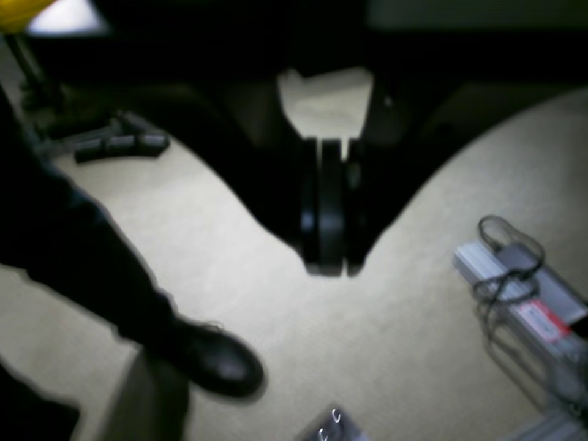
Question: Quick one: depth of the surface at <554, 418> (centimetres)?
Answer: 48.8 centimetres, roughly.

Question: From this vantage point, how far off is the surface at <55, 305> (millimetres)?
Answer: About 851 millimetres from the camera.

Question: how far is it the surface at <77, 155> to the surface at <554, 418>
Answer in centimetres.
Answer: Estimated: 156.5 centimetres.

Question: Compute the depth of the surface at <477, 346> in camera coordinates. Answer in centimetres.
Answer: Its depth is about 64.6 centimetres.

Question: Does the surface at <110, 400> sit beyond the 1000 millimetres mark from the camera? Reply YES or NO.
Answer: NO

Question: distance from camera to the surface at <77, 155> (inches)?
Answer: Its depth is about 51.8 inches.

